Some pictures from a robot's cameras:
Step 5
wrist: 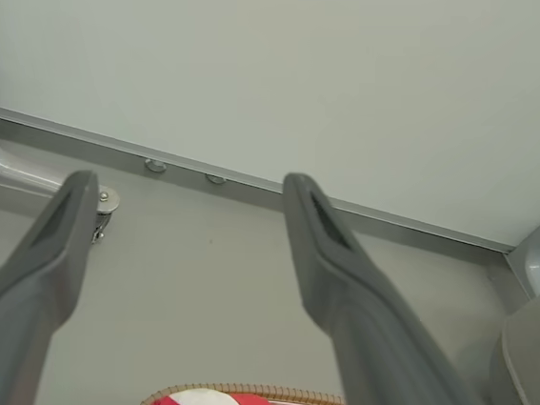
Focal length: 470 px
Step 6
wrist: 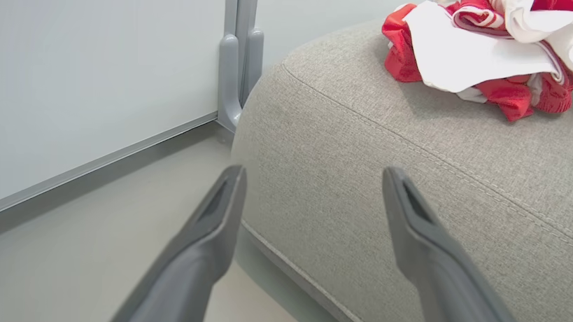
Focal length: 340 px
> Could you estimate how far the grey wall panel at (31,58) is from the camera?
approx. 40 centimeters
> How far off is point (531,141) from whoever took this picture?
approx. 28 centimeters
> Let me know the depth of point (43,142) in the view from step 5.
approx. 70 centimeters
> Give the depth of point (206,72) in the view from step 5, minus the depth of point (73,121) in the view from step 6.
13 centimeters
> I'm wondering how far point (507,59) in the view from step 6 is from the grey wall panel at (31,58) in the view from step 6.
approx. 49 centimeters
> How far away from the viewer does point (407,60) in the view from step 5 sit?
approx. 63 centimeters
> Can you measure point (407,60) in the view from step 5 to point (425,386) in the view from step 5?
approx. 62 centimeters
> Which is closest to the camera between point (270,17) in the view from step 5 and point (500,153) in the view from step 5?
point (270,17) in the view from step 5
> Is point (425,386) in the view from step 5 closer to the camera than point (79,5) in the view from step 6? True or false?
true
